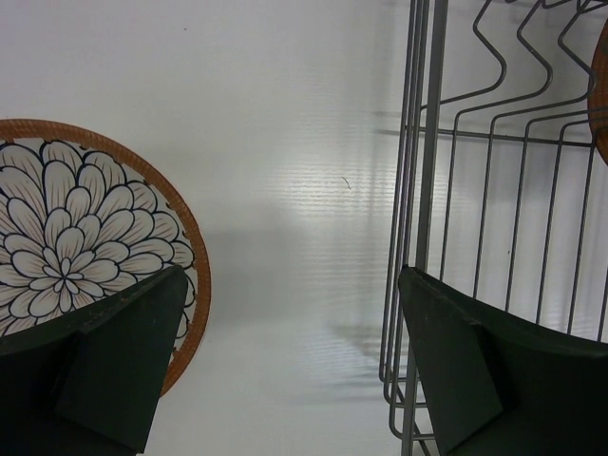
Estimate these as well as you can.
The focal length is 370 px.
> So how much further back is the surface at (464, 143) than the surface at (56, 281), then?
0.044 m
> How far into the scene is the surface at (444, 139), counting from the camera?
0.292 m
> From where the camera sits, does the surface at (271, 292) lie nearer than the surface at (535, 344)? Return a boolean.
false
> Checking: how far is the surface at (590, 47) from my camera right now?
0.306 m
